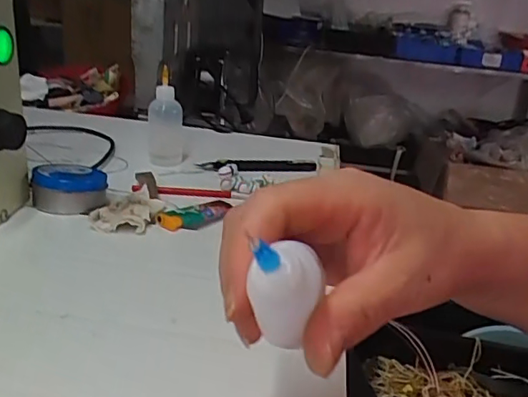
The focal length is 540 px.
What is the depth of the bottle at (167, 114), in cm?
61.0
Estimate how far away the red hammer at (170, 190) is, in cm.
55.4
